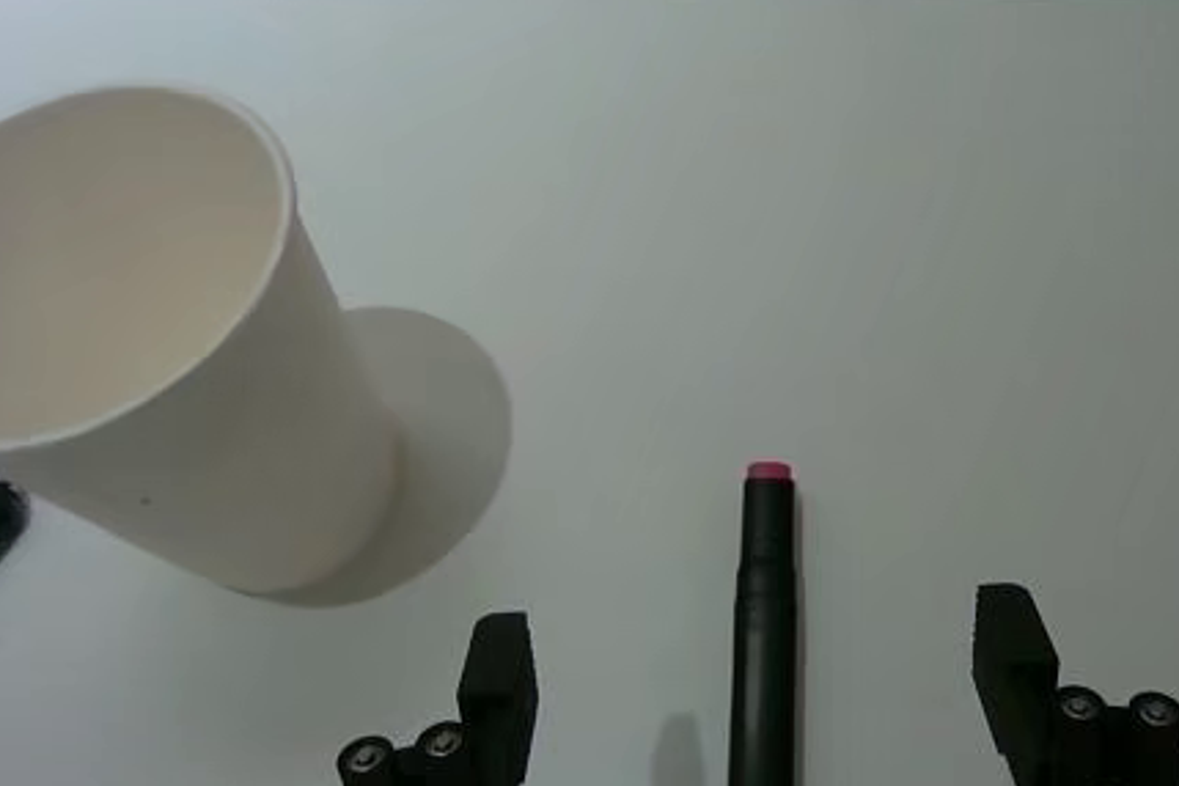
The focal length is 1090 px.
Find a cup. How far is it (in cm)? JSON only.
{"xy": [103, 320], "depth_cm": 25.4}
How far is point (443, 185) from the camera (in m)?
0.376
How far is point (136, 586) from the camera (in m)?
0.301
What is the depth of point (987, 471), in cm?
30.9
